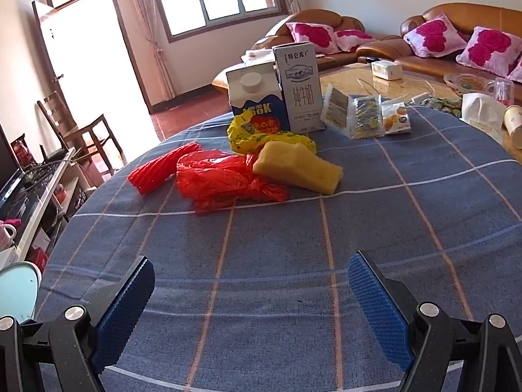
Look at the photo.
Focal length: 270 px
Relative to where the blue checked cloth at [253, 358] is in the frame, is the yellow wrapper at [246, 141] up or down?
up
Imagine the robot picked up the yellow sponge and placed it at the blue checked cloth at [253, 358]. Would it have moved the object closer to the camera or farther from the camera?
closer
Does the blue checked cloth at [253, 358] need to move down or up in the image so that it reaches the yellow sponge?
up
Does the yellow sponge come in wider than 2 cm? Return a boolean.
True
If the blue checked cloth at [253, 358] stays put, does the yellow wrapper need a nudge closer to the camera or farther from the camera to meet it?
closer
